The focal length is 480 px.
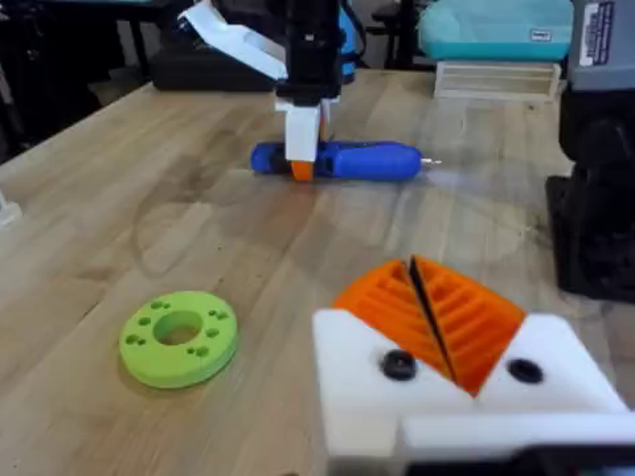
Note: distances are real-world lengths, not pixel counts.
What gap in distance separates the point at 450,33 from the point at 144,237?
56.7 cm

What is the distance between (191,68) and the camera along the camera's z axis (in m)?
0.851

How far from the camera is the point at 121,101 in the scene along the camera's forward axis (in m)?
0.849

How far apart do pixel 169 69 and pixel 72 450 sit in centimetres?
71.7

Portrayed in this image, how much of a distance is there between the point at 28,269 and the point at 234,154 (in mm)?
300

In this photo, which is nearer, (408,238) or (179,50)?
(408,238)

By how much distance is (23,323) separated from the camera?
400 mm

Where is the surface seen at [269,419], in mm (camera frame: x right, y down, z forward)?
(-33, 122, 321)

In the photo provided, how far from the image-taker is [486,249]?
47.3 cm

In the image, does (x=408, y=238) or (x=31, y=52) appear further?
(x=31, y=52)

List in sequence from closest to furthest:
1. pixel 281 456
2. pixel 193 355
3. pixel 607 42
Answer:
pixel 281 456
pixel 193 355
pixel 607 42

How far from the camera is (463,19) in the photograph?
2.487 ft

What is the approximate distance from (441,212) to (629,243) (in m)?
0.171

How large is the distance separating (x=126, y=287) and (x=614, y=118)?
435mm

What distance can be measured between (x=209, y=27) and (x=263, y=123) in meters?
0.243

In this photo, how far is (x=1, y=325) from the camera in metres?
0.397

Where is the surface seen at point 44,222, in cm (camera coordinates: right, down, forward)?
(-30.7, -1.7, 52.9)

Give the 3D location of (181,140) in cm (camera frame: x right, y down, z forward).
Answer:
(-19.9, -14.2, 69.9)

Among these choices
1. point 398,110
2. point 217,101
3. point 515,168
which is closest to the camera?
point 515,168

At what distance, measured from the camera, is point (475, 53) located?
30.22 inches

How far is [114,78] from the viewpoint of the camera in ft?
7.731

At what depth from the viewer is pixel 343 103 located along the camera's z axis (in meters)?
0.806

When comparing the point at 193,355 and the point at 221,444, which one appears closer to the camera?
the point at 221,444
